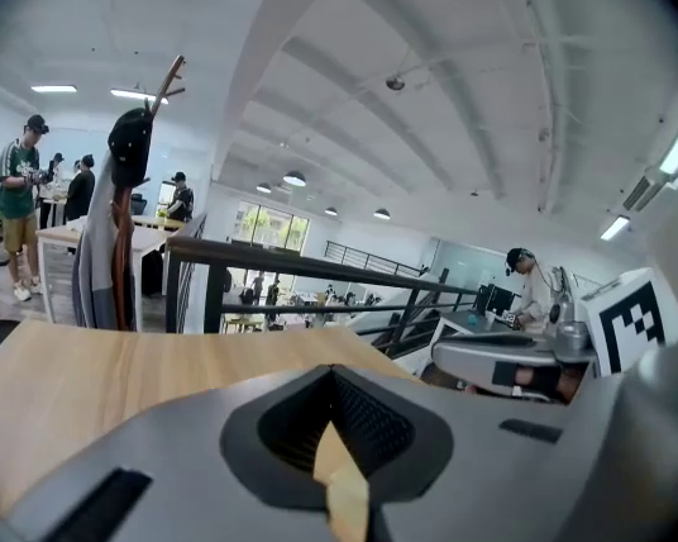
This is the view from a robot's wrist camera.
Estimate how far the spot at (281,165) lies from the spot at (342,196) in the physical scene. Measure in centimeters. 245.4 centimeters
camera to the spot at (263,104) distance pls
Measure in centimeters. 278.0 centimeters
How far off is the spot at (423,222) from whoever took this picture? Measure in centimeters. 557.8 centimeters
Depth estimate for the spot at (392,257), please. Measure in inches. 244.9 inches
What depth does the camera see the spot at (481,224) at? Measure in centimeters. 452.5 centimeters
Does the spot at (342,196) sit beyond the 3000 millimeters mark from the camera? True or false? true
